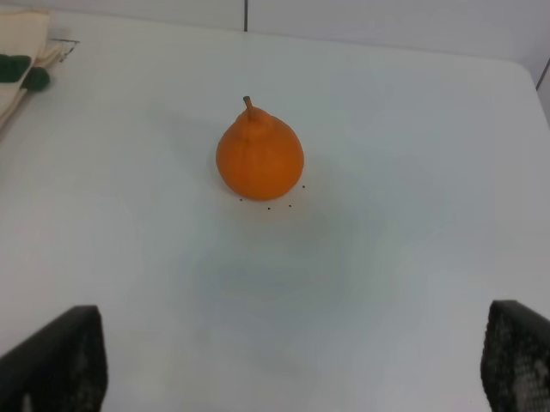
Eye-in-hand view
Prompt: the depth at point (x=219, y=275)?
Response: 0.444 m.

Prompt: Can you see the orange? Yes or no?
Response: Yes.

